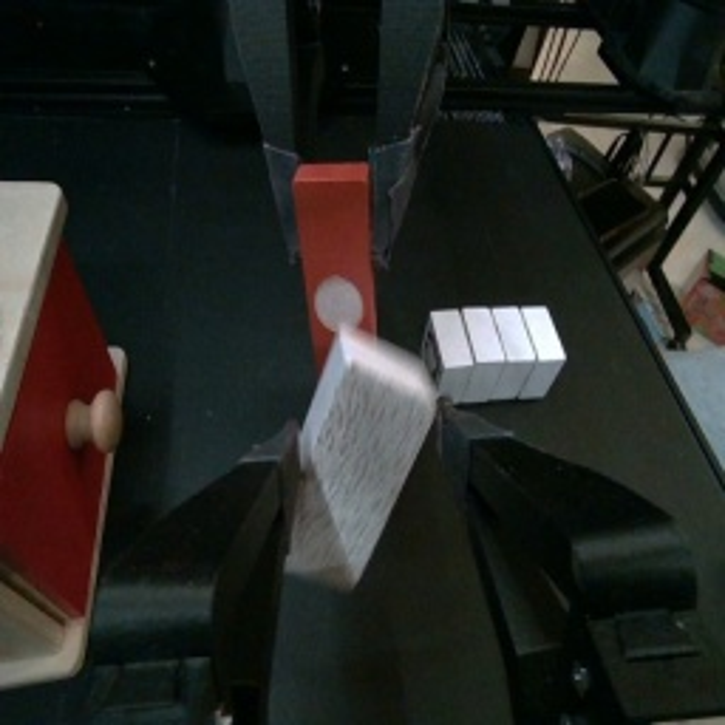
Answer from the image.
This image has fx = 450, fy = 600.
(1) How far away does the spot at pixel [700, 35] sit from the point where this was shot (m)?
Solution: 0.508 meters.
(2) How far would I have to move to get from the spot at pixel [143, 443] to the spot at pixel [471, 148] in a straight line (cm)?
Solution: Around 40.1 centimeters, point to point.
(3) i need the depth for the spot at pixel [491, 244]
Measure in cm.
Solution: It's 42.8 centimeters away.
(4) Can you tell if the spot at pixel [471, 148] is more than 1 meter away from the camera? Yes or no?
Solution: No
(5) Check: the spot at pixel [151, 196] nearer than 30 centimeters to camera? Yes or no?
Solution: No
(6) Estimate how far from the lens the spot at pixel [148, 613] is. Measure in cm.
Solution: I'd say 6.9 centimeters.
